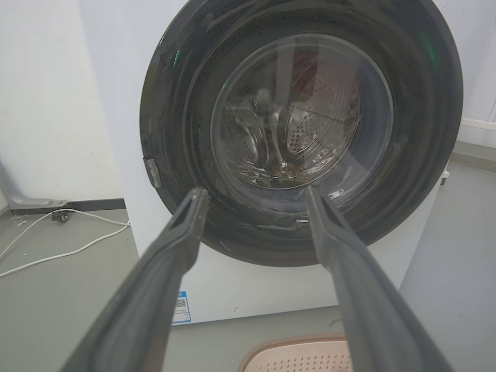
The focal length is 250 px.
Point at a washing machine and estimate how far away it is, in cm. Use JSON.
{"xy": [274, 96], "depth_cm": 42.7}
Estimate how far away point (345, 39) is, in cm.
35.6
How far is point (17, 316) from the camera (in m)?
0.64
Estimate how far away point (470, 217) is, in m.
1.02
